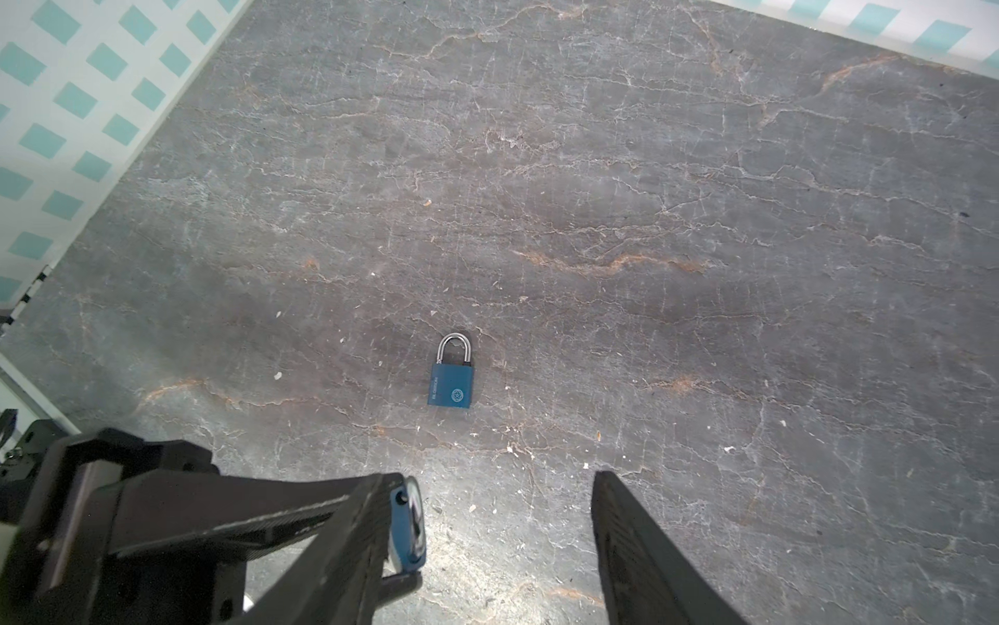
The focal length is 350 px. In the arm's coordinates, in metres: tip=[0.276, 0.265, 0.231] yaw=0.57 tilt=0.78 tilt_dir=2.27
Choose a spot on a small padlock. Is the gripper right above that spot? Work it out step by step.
Small padlock: at (449, 376)
Where the gripper would land: (521, 441)
Error right in the picture: about -0.061 m
Error up in the picture: about 0.052 m
Picture right, in the arm's axes = (cos(yaw), sin(yaw)) = (cos(0.57), sin(0.57)) = (0.842, 0.540)
Picture up, in the arm's axes = (-sin(yaw), cos(yaw)) = (-0.540, 0.842)
Move = error right * picture right + error up * picture up = -0.061 * (0.842, 0.540) + 0.052 * (-0.540, 0.842) = (-0.079, 0.011) m
New position = tip + move = (0.276, 0.265) + (-0.079, 0.011) = (0.197, 0.276) m
Distance to move = sqrt((-0.079)^2 + 0.011^2) = 0.080 m
Lined up (within 0.02 m)? 0.080 >= 0.02, so no
